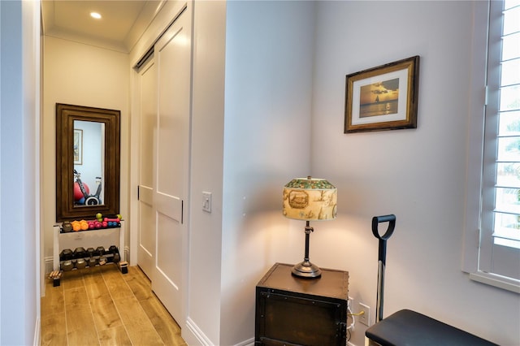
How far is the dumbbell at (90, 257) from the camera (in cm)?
310.5
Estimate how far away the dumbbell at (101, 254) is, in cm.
316.2
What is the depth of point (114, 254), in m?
3.22
